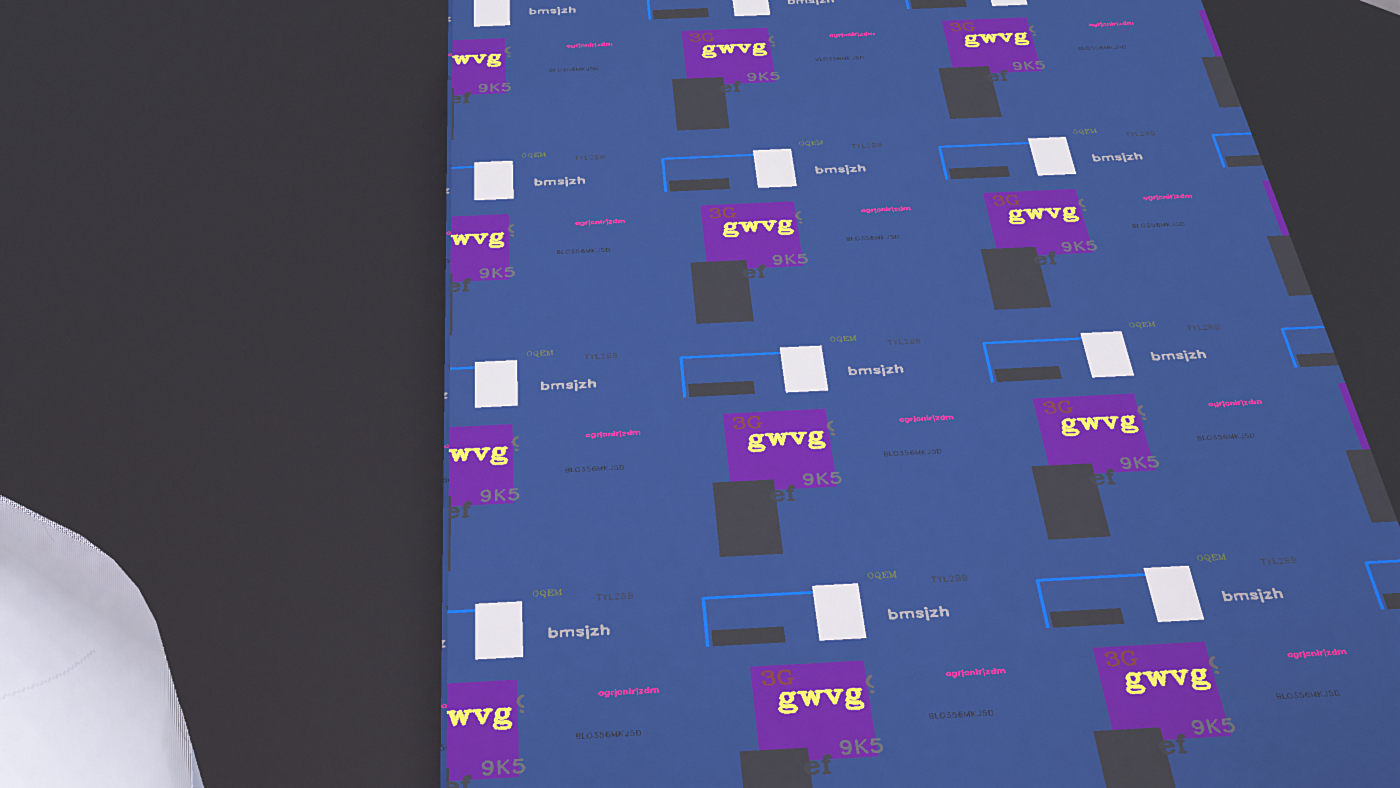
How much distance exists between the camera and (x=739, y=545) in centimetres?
37.2

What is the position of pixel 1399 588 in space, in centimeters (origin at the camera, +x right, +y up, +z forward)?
(11.6, -3.2, 36.6)

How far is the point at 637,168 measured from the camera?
0.439m

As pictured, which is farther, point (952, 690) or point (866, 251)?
point (866, 251)

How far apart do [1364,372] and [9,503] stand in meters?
0.284

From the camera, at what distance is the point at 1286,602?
0.364 metres

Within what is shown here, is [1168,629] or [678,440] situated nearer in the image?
[1168,629]

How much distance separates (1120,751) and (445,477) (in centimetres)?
12.3

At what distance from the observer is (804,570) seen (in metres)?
0.369

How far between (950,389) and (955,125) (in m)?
0.074

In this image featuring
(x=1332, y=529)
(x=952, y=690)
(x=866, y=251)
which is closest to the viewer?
(x=952, y=690)

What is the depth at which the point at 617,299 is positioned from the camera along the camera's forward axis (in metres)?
0.413

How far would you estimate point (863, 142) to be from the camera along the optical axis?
444 mm

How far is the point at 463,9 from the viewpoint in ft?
1.555

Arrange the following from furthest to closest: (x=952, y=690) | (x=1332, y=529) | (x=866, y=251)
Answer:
(x=866, y=251) > (x=1332, y=529) > (x=952, y=690)

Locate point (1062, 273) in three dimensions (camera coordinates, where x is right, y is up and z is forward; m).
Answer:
(0.068, 0.023, 0.418)

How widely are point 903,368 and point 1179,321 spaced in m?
0.053

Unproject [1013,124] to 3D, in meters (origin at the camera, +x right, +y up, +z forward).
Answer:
(0.064, 0.055, 0.449)

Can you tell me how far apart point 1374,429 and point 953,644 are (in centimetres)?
11.3

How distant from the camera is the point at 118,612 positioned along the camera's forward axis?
23.6 centimetres

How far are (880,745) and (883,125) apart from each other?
0.494 ft

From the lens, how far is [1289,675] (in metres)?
0.354

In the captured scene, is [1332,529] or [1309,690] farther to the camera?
[1332,529]
